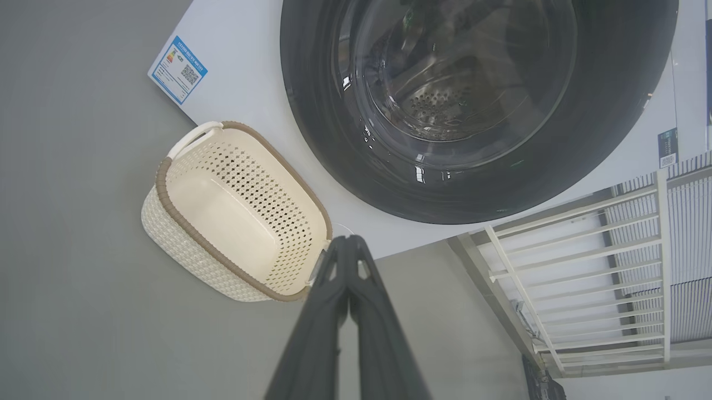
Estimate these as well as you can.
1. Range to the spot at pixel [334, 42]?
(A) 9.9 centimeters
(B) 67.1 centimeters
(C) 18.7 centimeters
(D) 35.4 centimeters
D
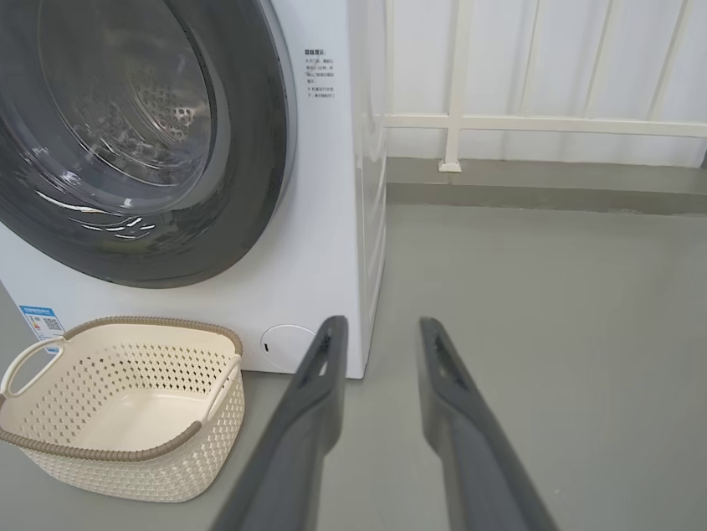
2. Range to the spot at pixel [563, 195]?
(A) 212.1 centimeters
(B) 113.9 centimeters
B
